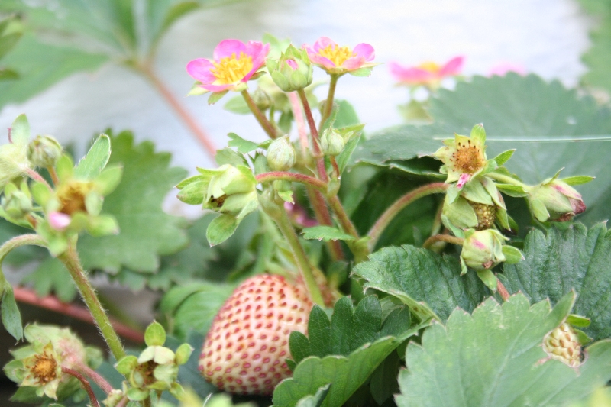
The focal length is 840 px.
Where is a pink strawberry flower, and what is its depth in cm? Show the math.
Pixel: (229, 65)
Edge pixels: (195, 79), (269, 49)
Apparent size = sqrt((269 - 195)^2 + (79 - 49)^2) = 80 px
True size ≈ 2.1 cm
Depth = focal length * true size / apparent size = 840 * 2.1 / 80 = 22.1 cm
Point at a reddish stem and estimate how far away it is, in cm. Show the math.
Pixel: (72, 311)
Edge pixels: (13, 290), (143, 337)
Apparent size = sqrt((143 - 13)^2 + (337 - 290)^2) = 138 px
True size ≈ 5.4 cm
Depth = focal length * true size / apparent size = 840 * 5.4 / 138 = 32.9 cm
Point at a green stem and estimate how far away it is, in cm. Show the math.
Pixel: (92, 302)
Edge pixels: (66, 251), (121, 356)
Apparent size = sqrt((121 - 66)^2 + (356 - 251)^2) = 119 px
True size ≈ 2.9 cm
Depth = focal length * true size / apparent size = 840 * 2.9 / 119 = 20.5 cm
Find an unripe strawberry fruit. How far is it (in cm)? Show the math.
Pixel: (254, 335)
Edge pixels: (221, 389), (286, 282)
Apparent size = sqrt((286 - 221)^2 + (389 - 282)^2) = 125 px
True size ≈ 3.4 cm
Depth = focal length * true size / apparent size = 840 * 3.4 / 125 = 22.8 cm
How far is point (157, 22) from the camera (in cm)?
43.7
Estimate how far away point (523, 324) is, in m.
0.197
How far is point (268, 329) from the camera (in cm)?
22.7
